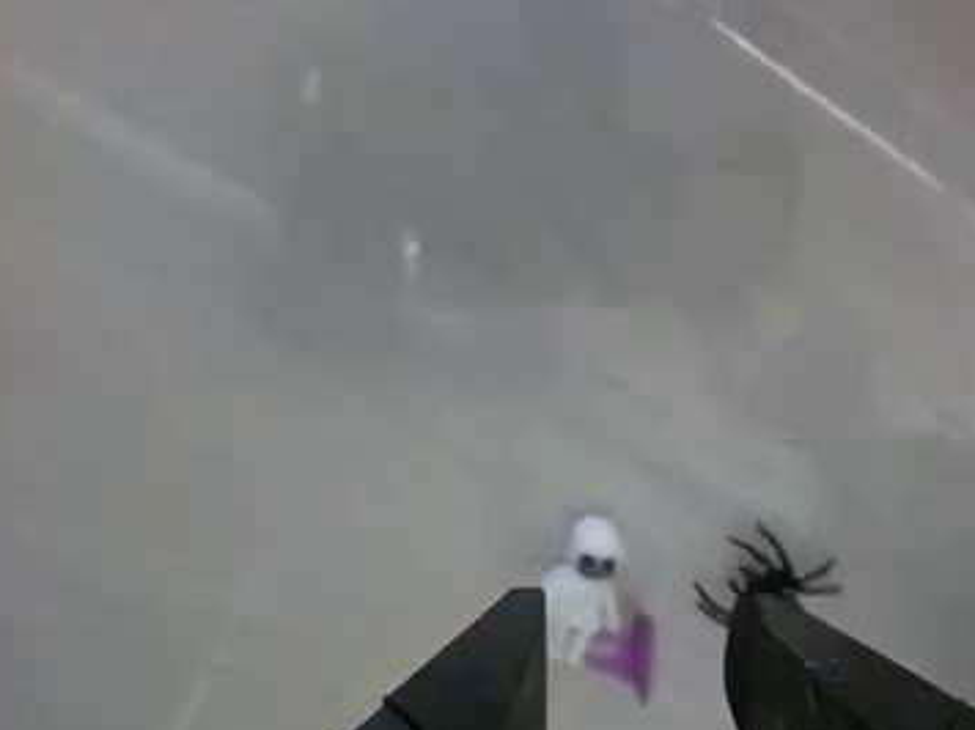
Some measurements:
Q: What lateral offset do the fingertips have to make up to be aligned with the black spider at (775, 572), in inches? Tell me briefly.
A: Should be 1.3 inches to the right.
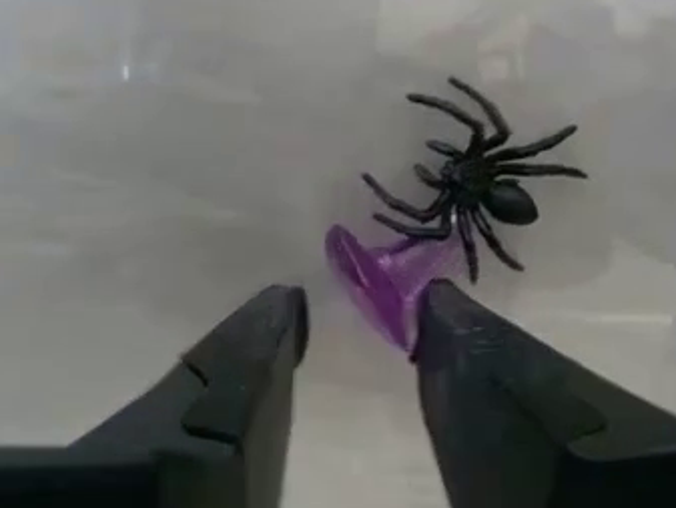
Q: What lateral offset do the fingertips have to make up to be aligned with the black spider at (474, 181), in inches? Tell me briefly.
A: Should be 0.6 inches to the right.
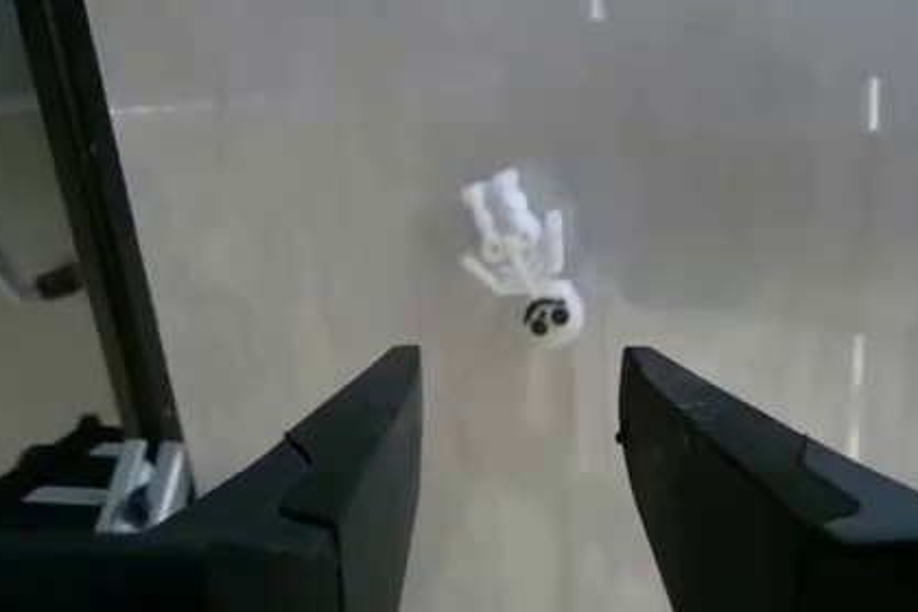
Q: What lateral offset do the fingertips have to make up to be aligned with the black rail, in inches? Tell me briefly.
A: Should be 3.8 inches to the left.
